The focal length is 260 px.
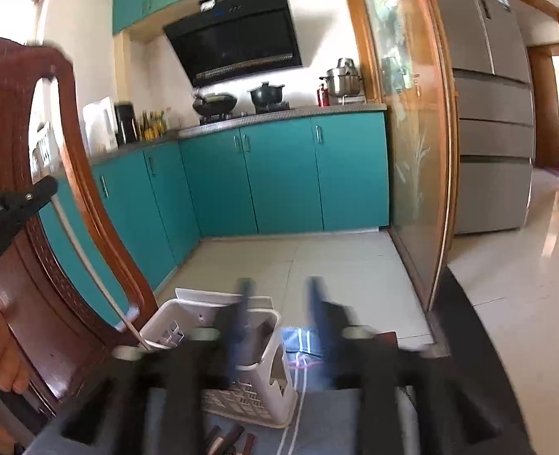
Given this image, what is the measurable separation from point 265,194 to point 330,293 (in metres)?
0.721

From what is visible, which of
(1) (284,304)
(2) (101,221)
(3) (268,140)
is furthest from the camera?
(3) (268,140)

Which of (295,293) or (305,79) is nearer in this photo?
(295,293)

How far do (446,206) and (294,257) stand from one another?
0.894m

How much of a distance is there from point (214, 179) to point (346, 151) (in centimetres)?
80.9

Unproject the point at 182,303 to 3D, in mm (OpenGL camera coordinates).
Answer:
(-110, -87, -267)

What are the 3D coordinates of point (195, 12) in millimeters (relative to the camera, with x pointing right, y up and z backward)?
(-644, 1621, -1344)

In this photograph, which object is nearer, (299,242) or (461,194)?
(461,194)

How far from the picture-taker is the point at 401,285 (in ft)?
3.436

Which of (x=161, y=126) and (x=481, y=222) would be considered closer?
(x=481, y=222)

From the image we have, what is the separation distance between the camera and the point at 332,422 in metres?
0.231

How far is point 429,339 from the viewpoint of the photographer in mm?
745

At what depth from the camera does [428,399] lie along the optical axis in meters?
0.048

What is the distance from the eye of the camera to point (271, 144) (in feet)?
4.579

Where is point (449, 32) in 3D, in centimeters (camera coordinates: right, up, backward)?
(90.1, 102.0, -81.2)

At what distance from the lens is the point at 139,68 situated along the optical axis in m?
1.585

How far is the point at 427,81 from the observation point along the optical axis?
2.094 ft

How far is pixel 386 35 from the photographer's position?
91.1 cm

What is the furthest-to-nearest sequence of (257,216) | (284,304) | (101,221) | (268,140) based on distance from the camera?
(257,216) → (268,140) → (284,304) → (101,221)

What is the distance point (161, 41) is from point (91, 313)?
230.7 centimetres

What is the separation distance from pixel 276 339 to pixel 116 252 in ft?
0.925

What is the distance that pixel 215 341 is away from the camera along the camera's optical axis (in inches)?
2.96

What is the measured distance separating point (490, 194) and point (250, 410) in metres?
1.598
